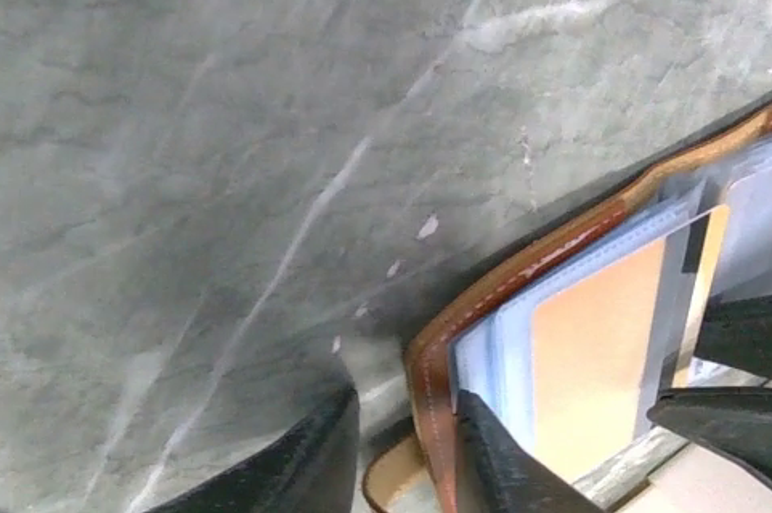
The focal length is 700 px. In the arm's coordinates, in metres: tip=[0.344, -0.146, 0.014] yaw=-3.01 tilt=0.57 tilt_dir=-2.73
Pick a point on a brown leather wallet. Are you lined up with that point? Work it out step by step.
Brown leather wallet: at (419, 457)
Where the gripper would land: (400, 401)
Offset right in the picture ≈ 0.007 m
Offset up in the picture ≈ -0.027 m
Picture right, in the arm's axes = (cos(yaw), sin(yaw)) = (cos(-3.01), sin(-3.01)) = (-0.991, -0.131)
Picture up, in the arm's axes = (-sin(yaw), cos(yaw)) = (0.131, -0.991)
Move = offset right × picture right + offset up × picture up = 0.007 × (-0.991, -0.131) + (-0.027) × (0.131, -0.991) = (-0.010, 0.026) m
Goal = tip + move = (0.344, -0.146) + (-0.010, 0.026) = (0.334, -0.120) m
Distance to move = √((-0.010)² + 0.026²) = 0.028 m
Lined up (within 0.02 m)? 0.028 ≥ 0.02, so no
